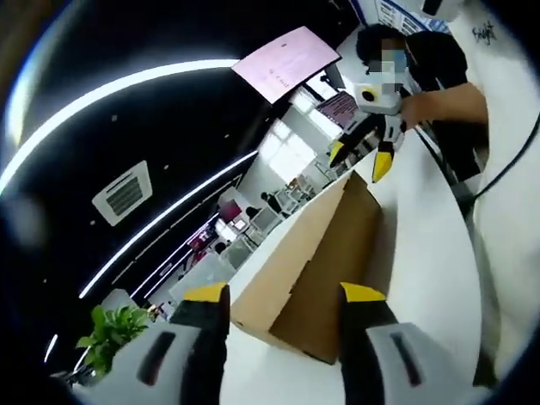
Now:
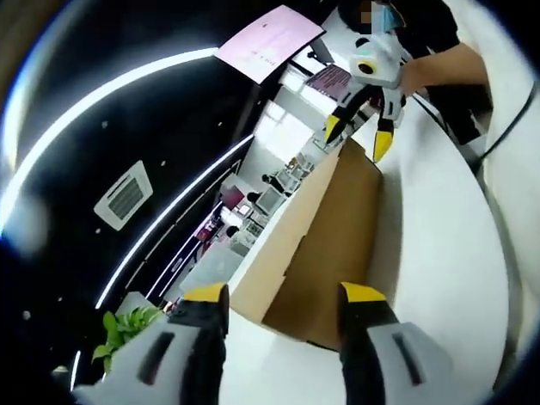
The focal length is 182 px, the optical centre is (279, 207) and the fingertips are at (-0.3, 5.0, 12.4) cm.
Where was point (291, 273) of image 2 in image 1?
[295, 291]
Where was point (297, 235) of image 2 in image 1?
[302, 258]
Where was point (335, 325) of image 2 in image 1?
[334, 327]
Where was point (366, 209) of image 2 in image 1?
[363, 241]
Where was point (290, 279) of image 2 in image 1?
[294, 296]
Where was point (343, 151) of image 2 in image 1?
[347, 186]
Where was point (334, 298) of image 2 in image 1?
[333, 305]
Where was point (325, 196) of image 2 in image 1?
[329, 226]
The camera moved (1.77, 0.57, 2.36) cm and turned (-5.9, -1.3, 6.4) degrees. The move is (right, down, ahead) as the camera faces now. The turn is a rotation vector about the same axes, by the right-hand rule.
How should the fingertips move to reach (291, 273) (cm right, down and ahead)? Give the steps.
In image 1: (295, 291)
Lens distortion: too large to triangulate
Depth ~ 13.5 cm
Right of the camera ~ 0.9 cm
Down from the camera ~ 5.1 cm
From the fingertips = (right, down, depth) - fingertips = (0.9, 5.1, 13.5) - (-0.3, 5.0, 12.4) = (1.2, 0.1, 1.1) cm
Would closing now pinch that exact spot? maybe
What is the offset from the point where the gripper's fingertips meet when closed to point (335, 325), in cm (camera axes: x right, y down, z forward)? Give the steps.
In image 1: (334, 327)
Lens distortion: too large to triangulate
Depth ~ 13.4 cm
Right of the camera ~ 5.1 cm
Down from the camera ~ 10.7 cm
From the fingertips = (right, down, depth) - fingertips = (5.1, 10.7, 13.4) - (-0.3, 5.0, 12.4) = (5.4, 5.7, 1.0) cm
Would closing now pinch that exact spot? no
